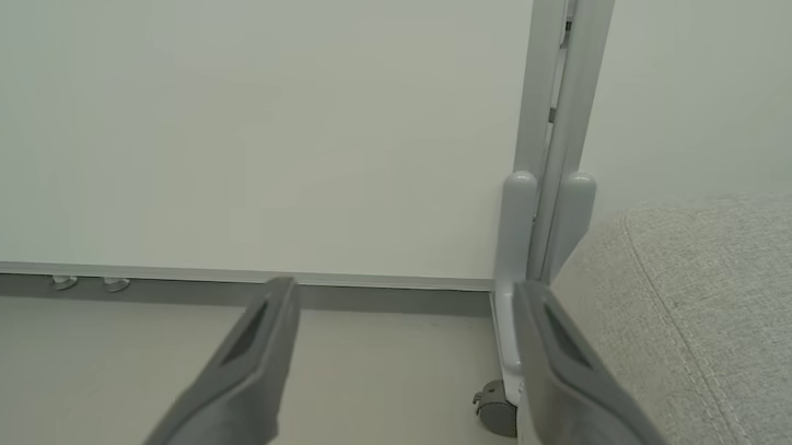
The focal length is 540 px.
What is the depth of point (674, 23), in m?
0.531
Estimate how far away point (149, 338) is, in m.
0.741
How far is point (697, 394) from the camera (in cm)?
23.5
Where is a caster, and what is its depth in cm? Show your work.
Pixel: (495, 408)
Opposite edges: (483, 388), (510, 436)
Apparent size = sqrt((510 - 483)^2 + (436 - 388)^2) = 55 px
Physical size: about 5.9 cm
Distance = focal length * physical size / apparent size = 540 * 5.9 / 55 = 57.9 cm
